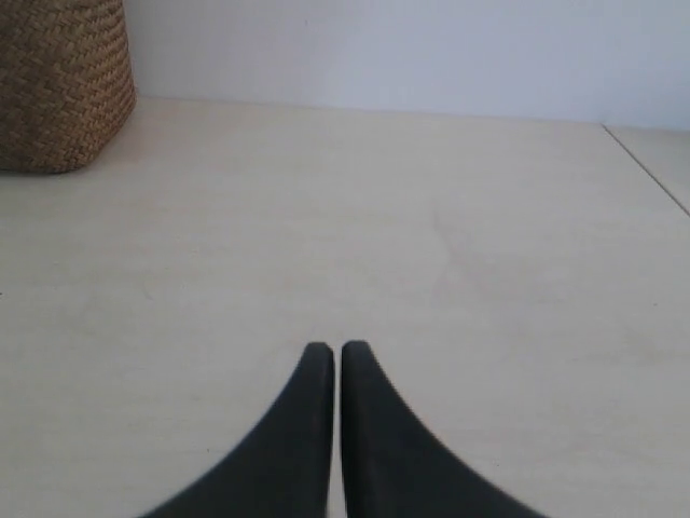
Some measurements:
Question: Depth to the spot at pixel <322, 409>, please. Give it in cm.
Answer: Approximately 8.6 centimetres.

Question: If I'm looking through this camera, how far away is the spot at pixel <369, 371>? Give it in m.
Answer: Estimated at 0.100 metres.

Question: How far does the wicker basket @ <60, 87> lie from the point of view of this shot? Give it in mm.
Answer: Roughly 450 millimetres.

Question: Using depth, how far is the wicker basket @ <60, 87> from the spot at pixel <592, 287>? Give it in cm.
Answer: That's roughly 45.9 centimetres.

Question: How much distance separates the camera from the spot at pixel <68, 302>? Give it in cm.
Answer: The spot at pixel <68, 302> sits about 36.1 centimetres away.

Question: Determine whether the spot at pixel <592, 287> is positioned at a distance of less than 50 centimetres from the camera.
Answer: yes

